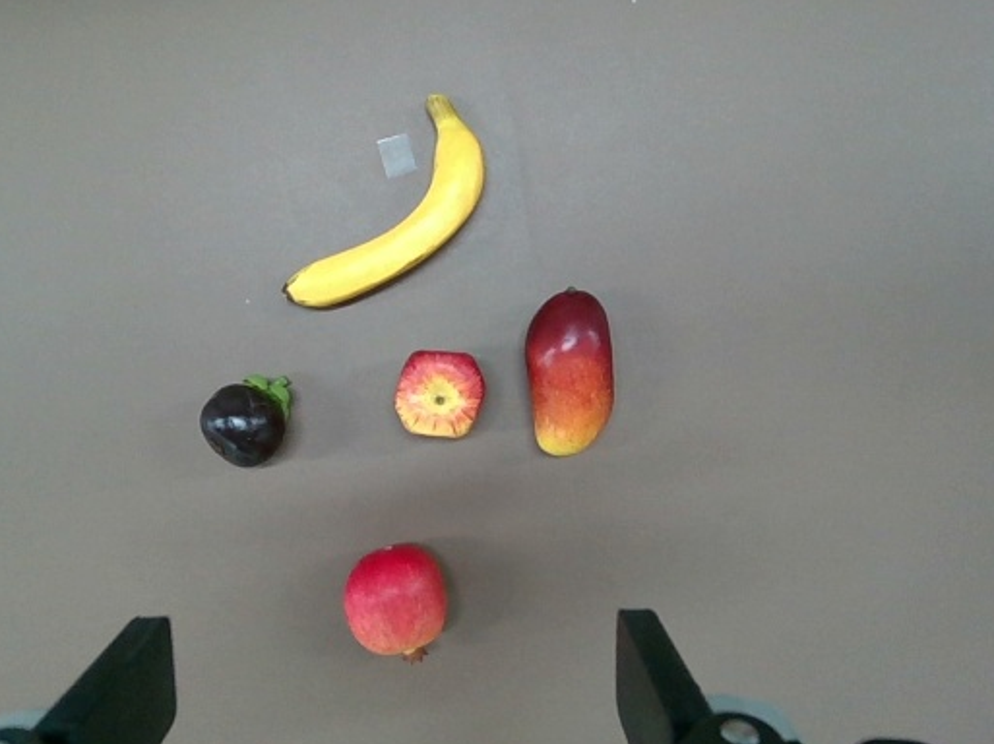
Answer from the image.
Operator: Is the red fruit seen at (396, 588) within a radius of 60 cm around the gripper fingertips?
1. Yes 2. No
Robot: 1
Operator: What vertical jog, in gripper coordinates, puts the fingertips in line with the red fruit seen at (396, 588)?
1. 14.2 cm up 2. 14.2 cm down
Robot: 2
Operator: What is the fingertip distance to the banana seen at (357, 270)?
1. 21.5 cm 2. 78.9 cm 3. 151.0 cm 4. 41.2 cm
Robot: 4
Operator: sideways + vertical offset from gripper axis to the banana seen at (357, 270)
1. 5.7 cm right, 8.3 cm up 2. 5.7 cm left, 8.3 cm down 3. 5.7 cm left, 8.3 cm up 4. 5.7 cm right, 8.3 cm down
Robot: 3
